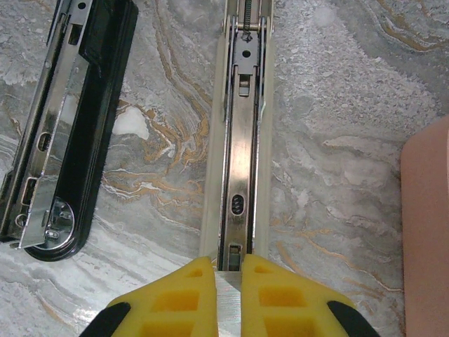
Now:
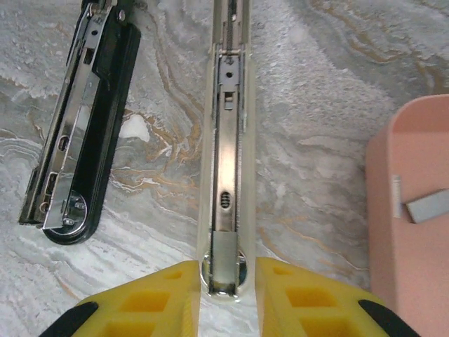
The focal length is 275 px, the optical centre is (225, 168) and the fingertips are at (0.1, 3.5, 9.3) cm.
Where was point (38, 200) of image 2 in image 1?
[13, 211]
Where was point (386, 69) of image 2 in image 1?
[426, 58]
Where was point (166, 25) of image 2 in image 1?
[168, 1]
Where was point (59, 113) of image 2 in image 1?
[38, 104]
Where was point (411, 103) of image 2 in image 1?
out of view
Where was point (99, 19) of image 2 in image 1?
out of view
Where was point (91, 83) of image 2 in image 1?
[78, 68]
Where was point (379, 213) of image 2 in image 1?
[417, 223]
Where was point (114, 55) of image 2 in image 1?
[106, 34]
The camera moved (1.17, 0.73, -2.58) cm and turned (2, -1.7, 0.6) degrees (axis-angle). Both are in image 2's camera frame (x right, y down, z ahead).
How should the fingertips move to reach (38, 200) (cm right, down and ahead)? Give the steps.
In image 1: (13, 211)
Lens distortion: small
Without the rotation = (13, 211) rotated by (-2, 1.7, -0.6) degrees = (25, 222)
Shift in y = 222 - 200 = 22 px
Pixels from centre = 222 - 168 = 54 px
Depth = (focal length × move down - pixels from centre × move ahead) / shift = (275 × 0.73 - 54 × (-2.58)) / 22 = (200.75 - (-139.32)) / 22 = 340.07 / 22 = 15.5 cm
Right of the camera ≈ -10.7 cm
Down from the camera ≈ 1.8 cm
Offset = (right, down, depth) - fingertips = (-10.7, 1.8, 15.5) - (0.1, 3.5, 9.3) = (-10.8, -1.7, 6.2) cm
Would closing now pinch that exact spot? no
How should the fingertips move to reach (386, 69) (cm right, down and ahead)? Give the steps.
In image 1: (426, 58)
Lens distortion: small
Without the rotation = (426, 58) rotated by (-2, 1.7, -0.6) degrees = (435, 65)
Shift in x = 435 - 386 = 49 px
Pixels from centre = 435 - 225 = 210 px
Depth = (focal length × move right - pixels from centre × move ahead) / shift = (275 × 1.17 - 210 × (-2.58)) / 49 = (321.75 - (-541.8)) / 49 = 863.55 / 49 = 17.6 cm
Right of the camera ≈ 10.5 cm
Down from the camera ≈ -6.5 cm
Offset = (right, down, depth) - fingertips = (10.5, -6.5, 17.6) - (0.1, 3.5, 9.3) = (10.4, -10.0, 8.3) cm
Would closing now pinch that exact spot? no
